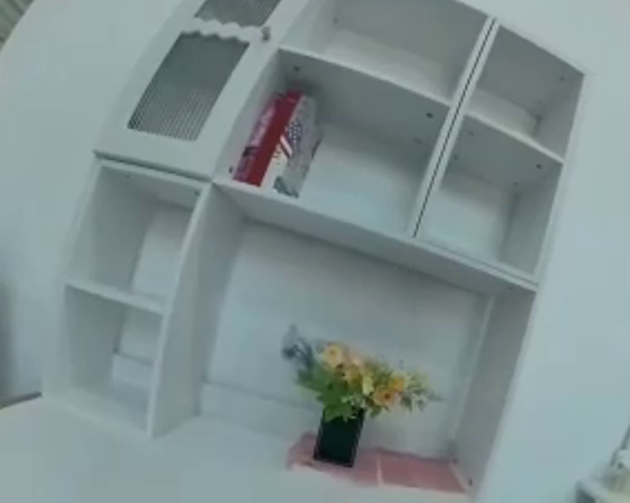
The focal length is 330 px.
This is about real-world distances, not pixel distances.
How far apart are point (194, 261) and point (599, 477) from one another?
138.7cm

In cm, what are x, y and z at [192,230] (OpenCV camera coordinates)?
(-23.3, -4.5, 70.6)

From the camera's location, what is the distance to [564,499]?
68.7cm

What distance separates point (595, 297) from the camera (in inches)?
32.26

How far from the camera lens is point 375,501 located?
51.9cm

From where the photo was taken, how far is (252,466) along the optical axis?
61.4cm

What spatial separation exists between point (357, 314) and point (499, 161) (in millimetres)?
537

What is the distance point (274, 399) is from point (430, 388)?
409 millimetres

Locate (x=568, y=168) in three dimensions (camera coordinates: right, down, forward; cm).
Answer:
(55.7, -23.9, 65.8)

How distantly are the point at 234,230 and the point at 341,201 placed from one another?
0.274 metres

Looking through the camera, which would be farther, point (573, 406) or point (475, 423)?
point (573, 406)

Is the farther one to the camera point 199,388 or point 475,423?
point 199,388

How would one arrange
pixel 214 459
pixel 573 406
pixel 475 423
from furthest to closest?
pixel 573 406, pixel 475 423, pixel 214 459

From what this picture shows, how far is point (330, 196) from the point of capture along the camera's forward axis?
3.095ft

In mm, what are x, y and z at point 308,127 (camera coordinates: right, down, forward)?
(-25, -285, 842)

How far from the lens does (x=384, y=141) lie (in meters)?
0.957

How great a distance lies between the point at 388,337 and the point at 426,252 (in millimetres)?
281

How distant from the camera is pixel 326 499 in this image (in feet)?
1.691

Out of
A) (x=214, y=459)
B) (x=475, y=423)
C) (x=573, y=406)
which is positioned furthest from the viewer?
(x=573, y=406)

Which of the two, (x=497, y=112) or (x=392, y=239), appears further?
(x=497, y=112)

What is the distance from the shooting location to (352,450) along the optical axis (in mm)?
645

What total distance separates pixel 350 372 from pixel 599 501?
3.110 ft

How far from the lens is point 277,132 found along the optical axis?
80.8 centimetres
